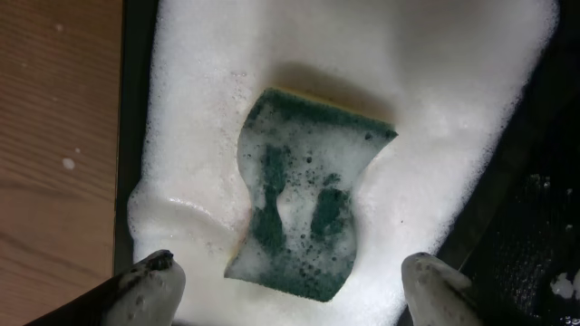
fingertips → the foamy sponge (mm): 66
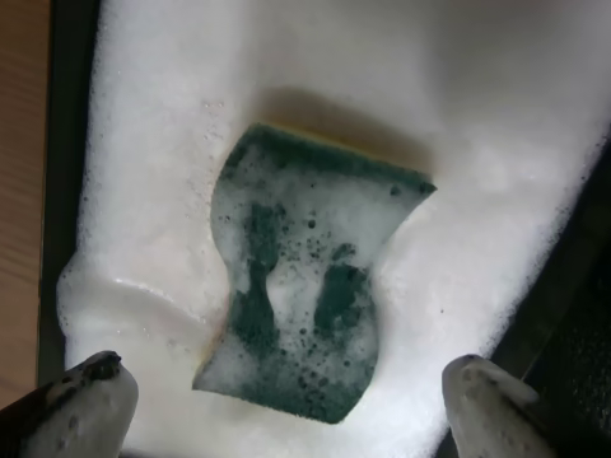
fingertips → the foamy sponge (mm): 65
